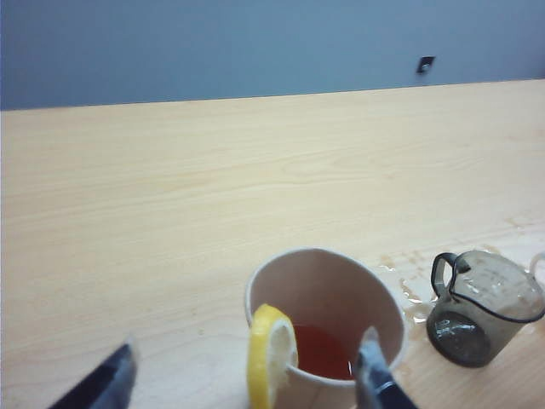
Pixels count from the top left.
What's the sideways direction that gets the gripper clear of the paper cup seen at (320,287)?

left

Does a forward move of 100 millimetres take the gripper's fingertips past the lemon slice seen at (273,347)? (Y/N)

Y

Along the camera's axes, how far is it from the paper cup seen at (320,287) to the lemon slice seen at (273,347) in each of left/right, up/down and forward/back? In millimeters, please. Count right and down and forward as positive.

(-25, +9, -65)

